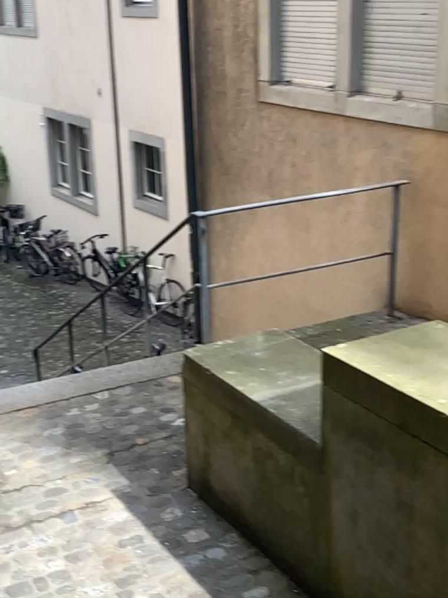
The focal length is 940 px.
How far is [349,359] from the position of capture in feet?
9.70

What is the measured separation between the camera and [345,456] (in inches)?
121

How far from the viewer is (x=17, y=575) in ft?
11.8

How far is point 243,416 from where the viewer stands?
11.7ft

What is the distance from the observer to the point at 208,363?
12.8ft

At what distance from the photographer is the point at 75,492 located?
166 inches

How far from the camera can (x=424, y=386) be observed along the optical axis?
2788 mm

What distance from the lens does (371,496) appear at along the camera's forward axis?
3.00m

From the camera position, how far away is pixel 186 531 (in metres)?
3.88
